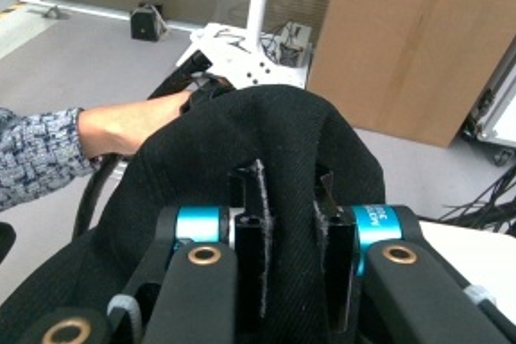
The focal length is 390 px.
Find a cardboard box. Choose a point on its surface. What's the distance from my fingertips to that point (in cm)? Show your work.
Where the fingertips would meet: at (267, 194), depth ≈ 11.2 cm
Cardboard box: at (427, 15), depth ≈ 155.7 cm
Ahead = object depth − fingertip depth = 155.7 − 11.2 = 144.5 cm
Right of the fingertips ≈ 75.9 cm
Down from the fingertips ≈ -63.6 cm
Distance = √(ahead² + right² + down²) = √(144.5² + 75.9² + (-63.6)²) = 175.2 cm
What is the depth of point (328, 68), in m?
1.795
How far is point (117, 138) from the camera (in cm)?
36.1
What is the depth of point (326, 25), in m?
1.683
